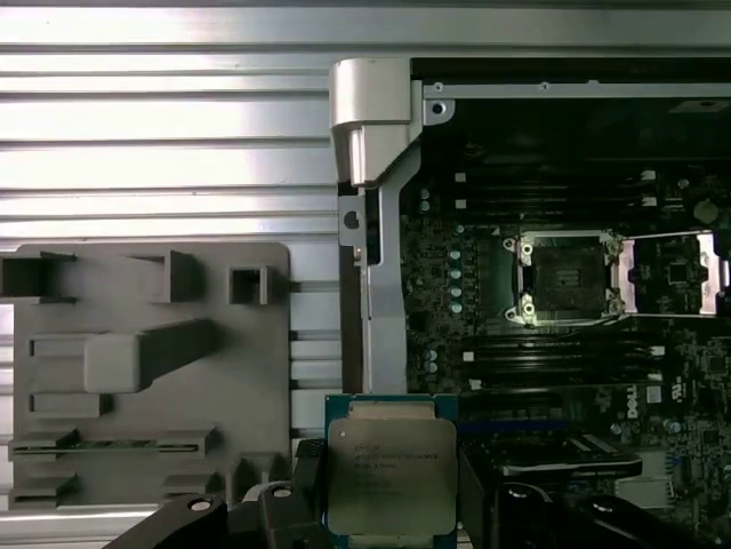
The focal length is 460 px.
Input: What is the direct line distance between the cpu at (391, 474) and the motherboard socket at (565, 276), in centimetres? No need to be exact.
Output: 27 centimetres
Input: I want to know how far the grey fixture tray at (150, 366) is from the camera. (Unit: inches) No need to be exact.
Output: 9 inches
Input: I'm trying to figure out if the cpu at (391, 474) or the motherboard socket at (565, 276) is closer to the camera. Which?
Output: the cpu
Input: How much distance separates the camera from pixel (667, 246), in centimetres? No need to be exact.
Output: 36 centimetres
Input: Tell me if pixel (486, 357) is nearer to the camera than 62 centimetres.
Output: yes
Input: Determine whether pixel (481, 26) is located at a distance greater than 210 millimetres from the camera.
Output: yes
